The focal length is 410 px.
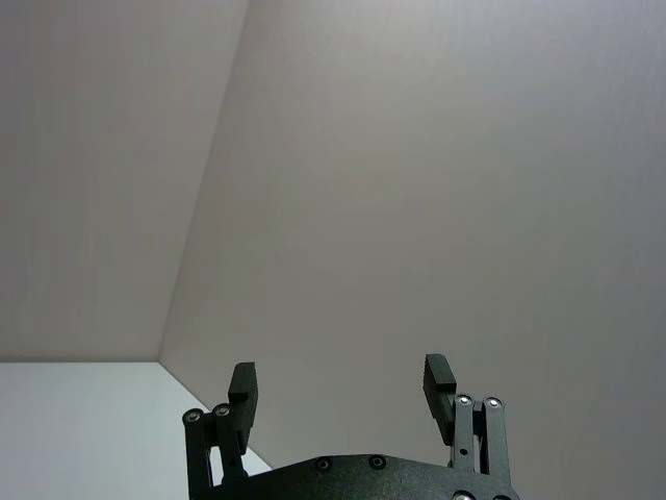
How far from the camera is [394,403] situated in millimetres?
433

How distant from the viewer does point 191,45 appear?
0.69 m

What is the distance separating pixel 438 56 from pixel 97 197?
54.7cm

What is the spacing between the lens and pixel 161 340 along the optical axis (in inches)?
31.81

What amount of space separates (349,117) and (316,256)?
193 millimetres

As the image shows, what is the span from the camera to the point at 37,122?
0.57 metres

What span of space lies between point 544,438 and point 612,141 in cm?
25.0

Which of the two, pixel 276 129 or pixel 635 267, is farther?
pixel 276 129

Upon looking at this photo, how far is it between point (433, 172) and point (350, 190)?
0.393 ft

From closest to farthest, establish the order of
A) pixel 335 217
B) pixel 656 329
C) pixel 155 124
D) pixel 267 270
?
pixel 656 329, pixel 335 217, pixel 267 270, pixel 155 124

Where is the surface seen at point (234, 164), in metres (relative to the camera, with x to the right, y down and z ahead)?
(-0.173, -0.156, 0.740)

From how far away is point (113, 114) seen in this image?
633mm

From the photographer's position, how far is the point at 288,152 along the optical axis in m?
0.63

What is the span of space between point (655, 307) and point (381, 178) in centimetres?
29.7

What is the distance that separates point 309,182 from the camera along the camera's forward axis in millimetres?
587

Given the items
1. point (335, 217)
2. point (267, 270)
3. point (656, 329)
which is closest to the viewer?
point (656, 329)

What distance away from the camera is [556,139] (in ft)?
1.20

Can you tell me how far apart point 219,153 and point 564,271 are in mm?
639

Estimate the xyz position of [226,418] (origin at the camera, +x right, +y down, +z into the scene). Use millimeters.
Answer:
(-38, 61, 148)

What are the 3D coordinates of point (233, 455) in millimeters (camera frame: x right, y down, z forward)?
(-33, 69, 137)

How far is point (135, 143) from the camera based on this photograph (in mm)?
669

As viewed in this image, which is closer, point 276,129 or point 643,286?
point 643,286

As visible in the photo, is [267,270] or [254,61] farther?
[254,61]
